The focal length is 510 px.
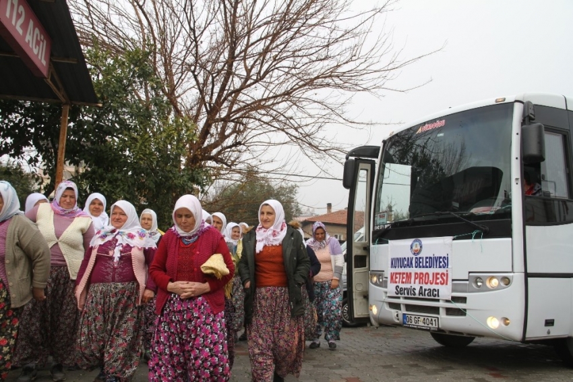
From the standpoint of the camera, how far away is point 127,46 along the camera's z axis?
10945 millimetres

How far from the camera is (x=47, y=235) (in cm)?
545

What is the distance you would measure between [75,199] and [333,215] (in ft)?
121

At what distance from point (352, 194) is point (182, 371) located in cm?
361

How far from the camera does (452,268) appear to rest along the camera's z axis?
5.70 meters

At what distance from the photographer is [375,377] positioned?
5.82 m

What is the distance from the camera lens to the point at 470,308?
546cm

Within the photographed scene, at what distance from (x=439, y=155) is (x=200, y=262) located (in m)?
3.48

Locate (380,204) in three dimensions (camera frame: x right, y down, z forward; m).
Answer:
(1.28, 0.18, 7.00)

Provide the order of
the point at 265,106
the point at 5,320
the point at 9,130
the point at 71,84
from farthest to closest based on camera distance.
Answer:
the point at 265,106 > the point at 9,130 > the point at 71,84 > the point at 5,320

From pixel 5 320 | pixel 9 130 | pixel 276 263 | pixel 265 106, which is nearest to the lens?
pixel 5 320

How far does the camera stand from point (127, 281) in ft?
16.3

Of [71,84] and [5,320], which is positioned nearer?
[5,320]

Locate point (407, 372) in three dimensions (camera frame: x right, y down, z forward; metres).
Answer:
(1.43, 2.15, 6.09)

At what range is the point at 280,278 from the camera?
16.9 ft

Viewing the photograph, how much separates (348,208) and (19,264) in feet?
13.6

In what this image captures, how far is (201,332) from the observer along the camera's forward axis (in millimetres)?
4105

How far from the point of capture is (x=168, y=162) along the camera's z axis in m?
9.16

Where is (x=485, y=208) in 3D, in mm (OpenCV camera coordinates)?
(2155, 194, 5574)

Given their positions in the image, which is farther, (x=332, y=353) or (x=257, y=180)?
(x=257, y=180)

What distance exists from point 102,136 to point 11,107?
144cm

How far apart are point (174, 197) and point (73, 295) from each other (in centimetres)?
467

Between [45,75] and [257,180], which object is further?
[257,180]
